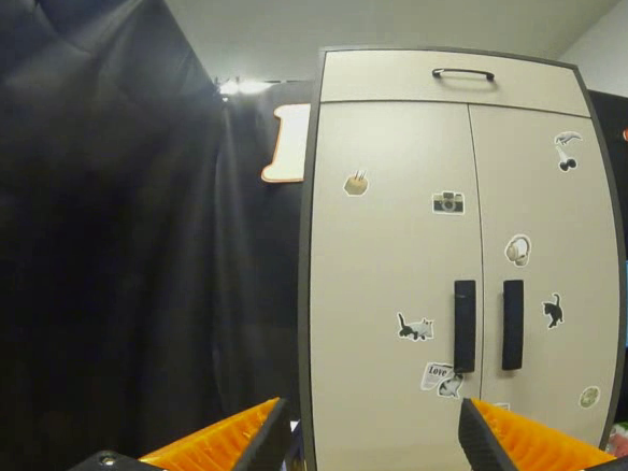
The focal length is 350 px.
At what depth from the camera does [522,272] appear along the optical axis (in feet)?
1.361

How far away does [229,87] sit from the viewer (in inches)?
41.91

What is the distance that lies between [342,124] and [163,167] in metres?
0.474

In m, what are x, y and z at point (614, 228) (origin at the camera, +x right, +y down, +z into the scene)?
(0.471, -0.021, 0.392)

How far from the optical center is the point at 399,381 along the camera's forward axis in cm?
42.6

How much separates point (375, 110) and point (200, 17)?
5.535ft

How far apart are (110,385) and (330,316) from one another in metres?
0.486

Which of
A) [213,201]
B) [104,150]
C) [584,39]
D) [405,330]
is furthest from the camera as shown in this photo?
[584,39]

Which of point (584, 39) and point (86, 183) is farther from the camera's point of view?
point (584, 39)

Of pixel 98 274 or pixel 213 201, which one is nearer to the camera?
pixel 98 274

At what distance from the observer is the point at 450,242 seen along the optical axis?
44.7 centimetres

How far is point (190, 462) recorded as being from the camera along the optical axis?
0.086 metres

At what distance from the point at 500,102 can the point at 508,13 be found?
5.524ft

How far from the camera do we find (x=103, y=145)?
52.9 cm

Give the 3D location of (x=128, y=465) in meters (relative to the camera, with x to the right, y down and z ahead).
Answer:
(-0.061, 0.075, 0.069)

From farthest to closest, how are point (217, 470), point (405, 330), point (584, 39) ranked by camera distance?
point (584, 39), point (405, 330), point (217, 470)

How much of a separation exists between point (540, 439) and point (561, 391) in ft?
1.453

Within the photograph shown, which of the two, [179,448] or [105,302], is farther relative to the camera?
[105,302]

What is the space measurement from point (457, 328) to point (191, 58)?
95.2cm

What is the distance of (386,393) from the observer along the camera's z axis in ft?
1.398

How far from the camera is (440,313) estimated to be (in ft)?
1.413

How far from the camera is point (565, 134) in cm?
44.0

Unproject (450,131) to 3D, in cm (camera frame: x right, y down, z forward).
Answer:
(20.5, -18.7, 48.2)
